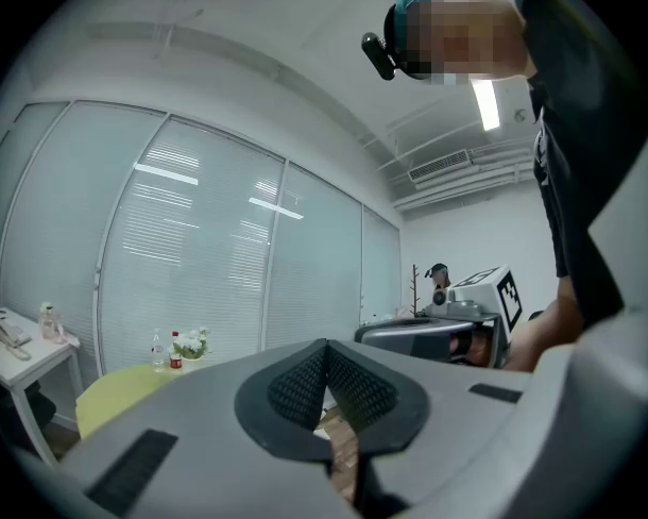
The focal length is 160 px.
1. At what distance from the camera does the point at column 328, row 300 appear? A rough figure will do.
1.5 metres.
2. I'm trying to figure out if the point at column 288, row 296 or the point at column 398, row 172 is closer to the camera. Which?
The point at column 288, row 296.
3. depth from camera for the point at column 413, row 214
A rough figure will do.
2.7 metres.
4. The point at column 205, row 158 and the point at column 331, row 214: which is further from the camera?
The point at column 331, row 214.
